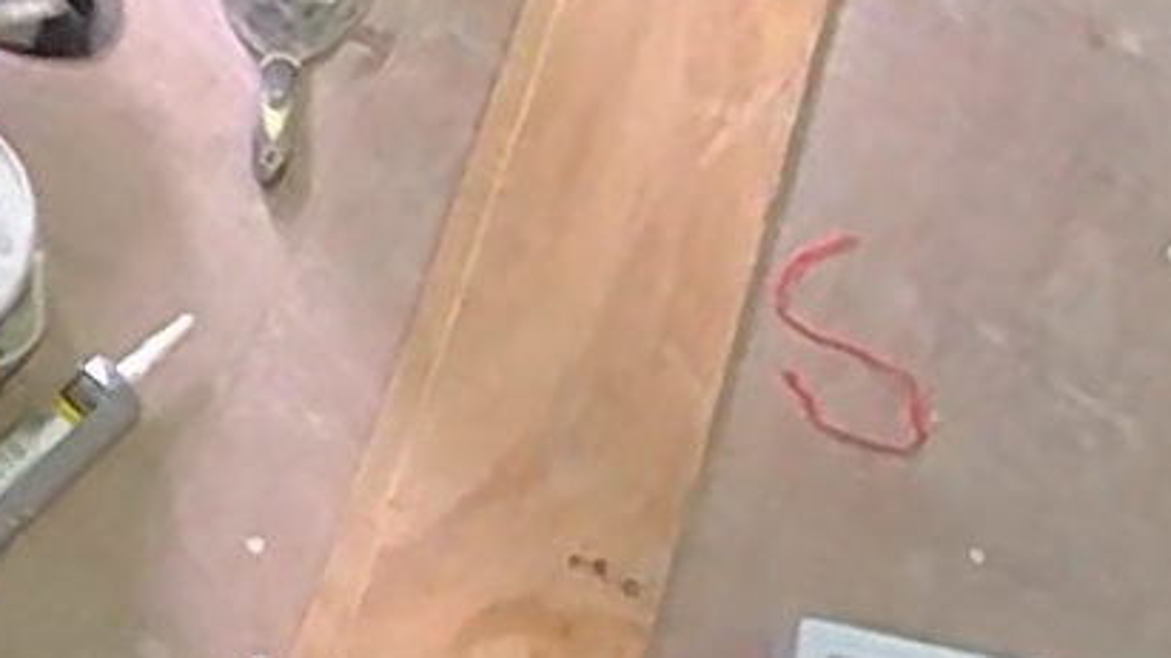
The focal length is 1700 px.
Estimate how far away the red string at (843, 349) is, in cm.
135.9
